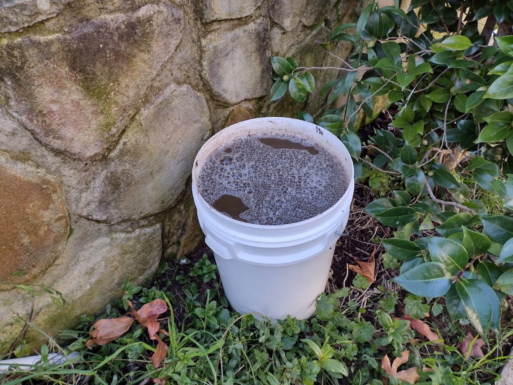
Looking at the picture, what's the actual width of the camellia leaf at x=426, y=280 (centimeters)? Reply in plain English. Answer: Measured across, the camellia leaf at x=426, y=280 comes to 4.9 centimeters.
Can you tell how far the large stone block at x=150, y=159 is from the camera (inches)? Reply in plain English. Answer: The large stone block at x=150, y=159 lies at roughly 38.2 inches from the camera.
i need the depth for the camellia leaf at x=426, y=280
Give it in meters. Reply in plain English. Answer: The z-distance from the camera to the camellia leaf at x=426, y=280 is 0.707 meters.
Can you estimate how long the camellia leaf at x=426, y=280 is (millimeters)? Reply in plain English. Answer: Tip to tip, the camellia leaf at x=426, y=280 measures about 86 millimeters.
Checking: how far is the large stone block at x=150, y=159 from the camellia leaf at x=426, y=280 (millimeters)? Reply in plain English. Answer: The large stone block at x=150, y=159 and the camellia leaf at x=426, y=280 sit about 560 millimeters from each other.
